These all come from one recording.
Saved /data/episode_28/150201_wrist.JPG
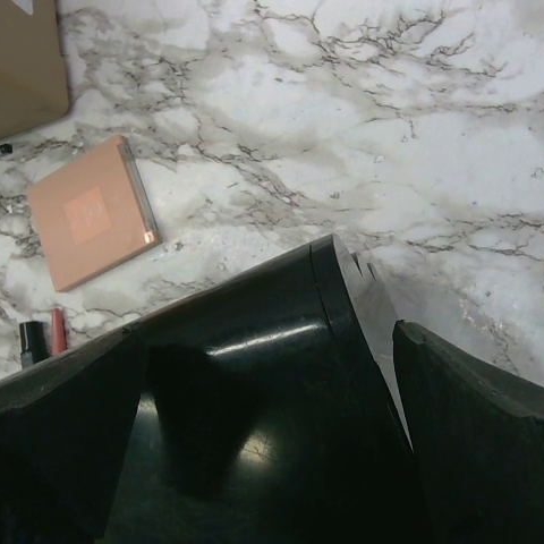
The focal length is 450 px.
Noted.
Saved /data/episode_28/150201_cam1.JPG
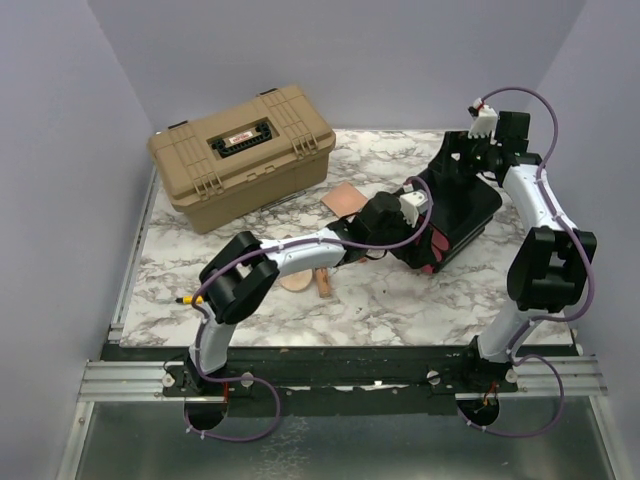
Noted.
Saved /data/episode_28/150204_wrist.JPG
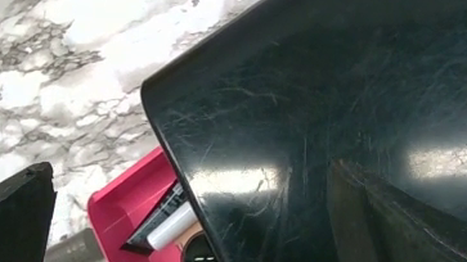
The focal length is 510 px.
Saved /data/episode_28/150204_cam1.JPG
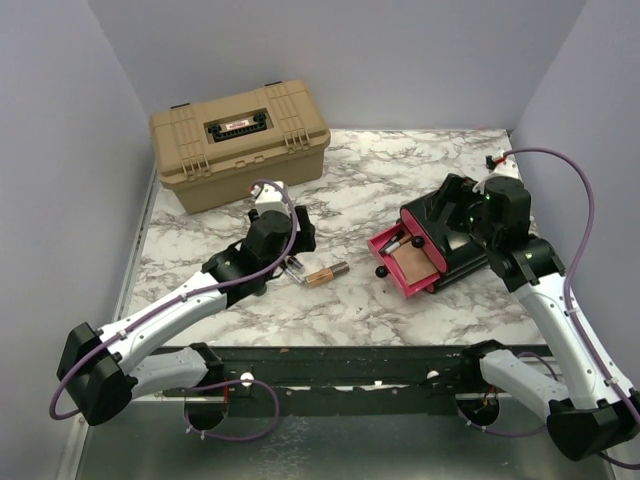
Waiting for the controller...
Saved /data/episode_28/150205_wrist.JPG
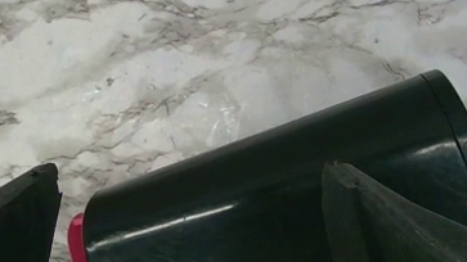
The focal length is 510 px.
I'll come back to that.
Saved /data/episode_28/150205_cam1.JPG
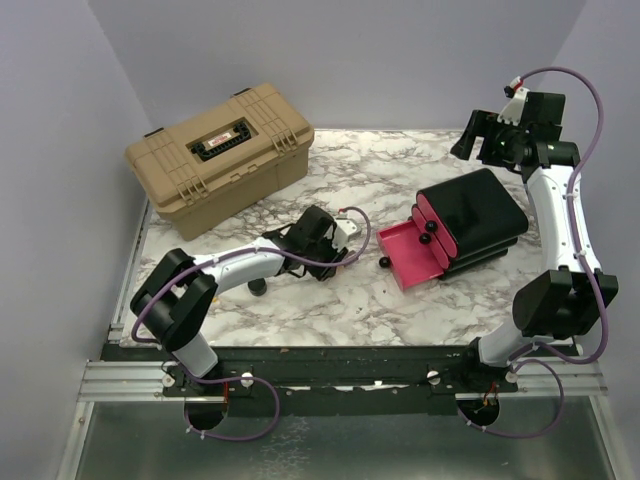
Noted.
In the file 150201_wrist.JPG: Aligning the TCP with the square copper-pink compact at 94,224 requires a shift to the left.
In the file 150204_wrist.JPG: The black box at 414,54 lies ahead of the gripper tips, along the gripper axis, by 2.6 inches.
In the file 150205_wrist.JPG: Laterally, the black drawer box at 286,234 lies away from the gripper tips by 1.5 inches right.
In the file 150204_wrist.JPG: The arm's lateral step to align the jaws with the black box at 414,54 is 3.4 inches right.
